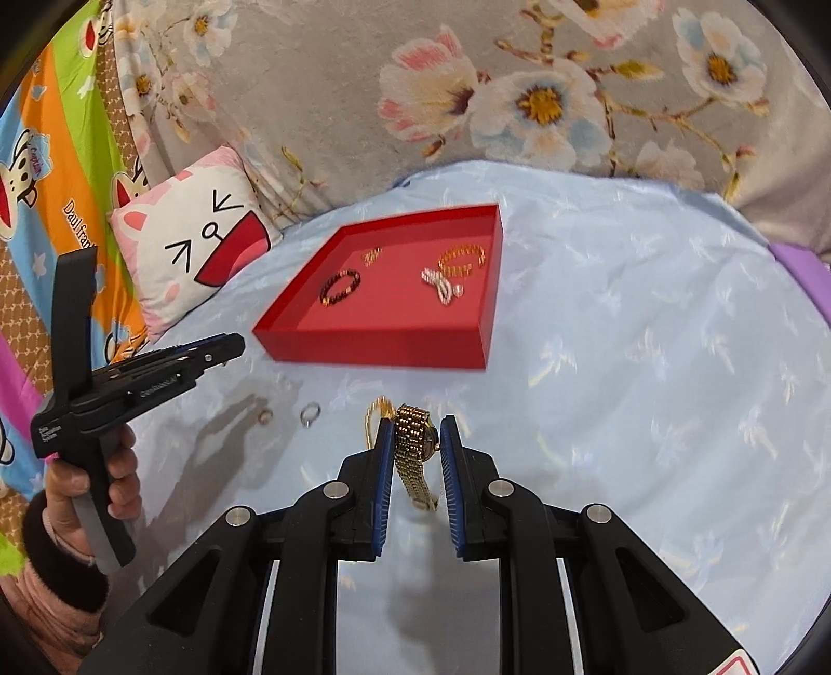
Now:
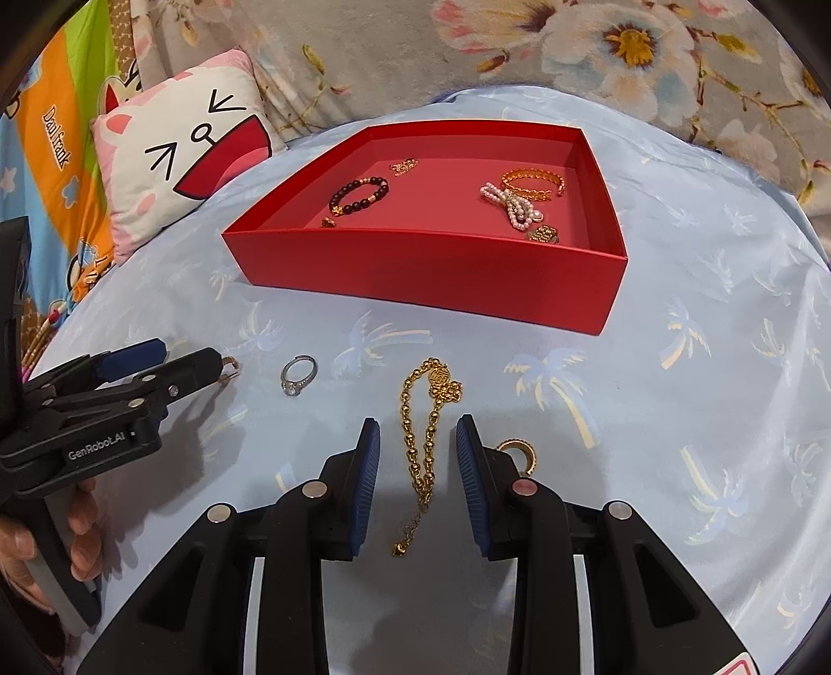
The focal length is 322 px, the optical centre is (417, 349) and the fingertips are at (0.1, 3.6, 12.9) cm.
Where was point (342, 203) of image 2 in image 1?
[328, 295]
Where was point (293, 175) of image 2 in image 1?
[293, 279]
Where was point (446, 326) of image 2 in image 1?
[395, 377]
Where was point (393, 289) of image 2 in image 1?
[365, 357]
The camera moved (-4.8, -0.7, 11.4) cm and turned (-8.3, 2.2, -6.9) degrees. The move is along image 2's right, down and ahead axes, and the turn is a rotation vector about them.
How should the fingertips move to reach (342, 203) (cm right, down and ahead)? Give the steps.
Same point in image 1: (328, 295)
Lens distortion: too large to triangulate
Depth by eye: about 27.7 cm
Right of the camera: about -7.2 cm
Down from the camera: about -13.8 cm
Offset = (right, down, depth) - fingertips = (-7.2, -13.8, 27.7) - (0.1, 3.6, 12.9) = (-7.3, -17.4, 14.8) cm
Between the fingers? no
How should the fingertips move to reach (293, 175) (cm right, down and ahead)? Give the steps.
Same point in image 1: (293, 279)
Lens distortion: too large to triangulate
Depth by eye: about 23.2 cm
Right of the camera: about -10.6 cm
Down from the camera: about -14.9 cm
Offset = (right, down, depth) - fingertips = (-10.6, -14.9, 23.2) - (0.1, 3.6, 12.9) = (-10.7, -18.5, 10.3) cm
Between the fingers? no
